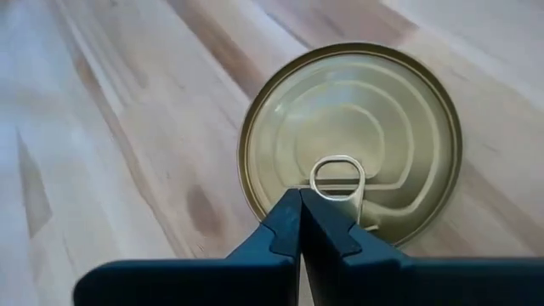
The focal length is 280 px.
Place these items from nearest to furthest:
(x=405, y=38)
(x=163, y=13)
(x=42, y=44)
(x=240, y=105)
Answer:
(x=405, y=38) → (x=240, y=105) → (x=163, y=13) → (x=42, y=44)

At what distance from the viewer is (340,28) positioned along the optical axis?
12.7cm

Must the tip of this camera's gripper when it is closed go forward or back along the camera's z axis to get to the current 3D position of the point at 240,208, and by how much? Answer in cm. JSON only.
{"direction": "forward", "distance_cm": 2.2}

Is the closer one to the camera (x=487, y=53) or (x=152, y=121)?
(x=487, y=53)

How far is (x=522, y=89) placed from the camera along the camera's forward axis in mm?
99

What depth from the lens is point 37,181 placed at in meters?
0.188

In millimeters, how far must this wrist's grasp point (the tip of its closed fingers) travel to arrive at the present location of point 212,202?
52

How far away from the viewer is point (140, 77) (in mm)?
168

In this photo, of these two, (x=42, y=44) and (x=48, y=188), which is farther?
(x=42, y=44)

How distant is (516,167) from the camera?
0.096 meters

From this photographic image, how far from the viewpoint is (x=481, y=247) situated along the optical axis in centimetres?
9.6

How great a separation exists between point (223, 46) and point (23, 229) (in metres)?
0.185

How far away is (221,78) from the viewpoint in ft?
0.481

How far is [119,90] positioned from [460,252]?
19.7cm

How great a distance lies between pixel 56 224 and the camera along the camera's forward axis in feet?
0.573

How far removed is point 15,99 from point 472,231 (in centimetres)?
30.6

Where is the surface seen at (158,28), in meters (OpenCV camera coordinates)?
(-0.074, -0.077, 0.169)

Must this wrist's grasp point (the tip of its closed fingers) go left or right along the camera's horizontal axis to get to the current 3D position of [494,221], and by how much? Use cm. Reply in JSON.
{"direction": "right", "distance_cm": 6.6}

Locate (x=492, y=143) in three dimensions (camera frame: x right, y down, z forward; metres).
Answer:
(0.078, -0.003, 0.100)

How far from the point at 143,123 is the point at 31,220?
11.1 cm

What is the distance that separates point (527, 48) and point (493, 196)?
5.6 cm

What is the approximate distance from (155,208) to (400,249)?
12.2 cm

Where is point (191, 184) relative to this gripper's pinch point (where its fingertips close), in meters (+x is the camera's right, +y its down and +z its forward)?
(-0.055, -0.002, 0.034)

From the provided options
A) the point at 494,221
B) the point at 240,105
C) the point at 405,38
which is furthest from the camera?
the point at 240,105

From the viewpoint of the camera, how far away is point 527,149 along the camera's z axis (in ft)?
0.314

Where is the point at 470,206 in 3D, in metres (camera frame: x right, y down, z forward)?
(0.070, 0.019, 0.099)

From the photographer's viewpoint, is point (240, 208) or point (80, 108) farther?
point (80, 108)
